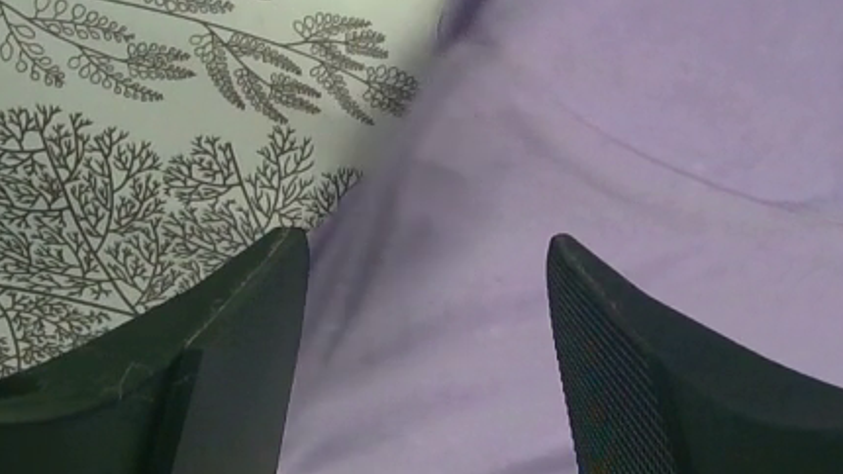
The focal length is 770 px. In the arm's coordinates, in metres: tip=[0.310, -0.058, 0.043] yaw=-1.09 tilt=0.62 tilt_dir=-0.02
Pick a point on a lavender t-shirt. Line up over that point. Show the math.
Lavender t-shirt: pixel (753, 59)
Spot straight below the gripper: (381, 195)
Offset right in the image: about 0.096 m
Offset up in the image: about 0.026 m
Image right, in the arm's axes = (cos(yaw), sin(yaw)) = (cos(-1.09), sin(-1.09)) = (0.462, -0.887)
Image up, in the arm's axes = (-sin(yaw), cos(yaw)) = (0.887, 0.462)
Move = offset right * image right + offset up * image up = 0.096 * (0.462, -0.887) + 0.026 * (0.887, 0.462) = (0.067, -0.073) m
Target = tip + move = (0.310, -0.058) + (0.067, -0.073) = (0.377, -0.131) m
Length of the move = sqrt(0.067^2 + (-0.073)^2) = 0.099 m
Lined up before moving (within 0.02 m)? 0.099 >= 0.02, so no
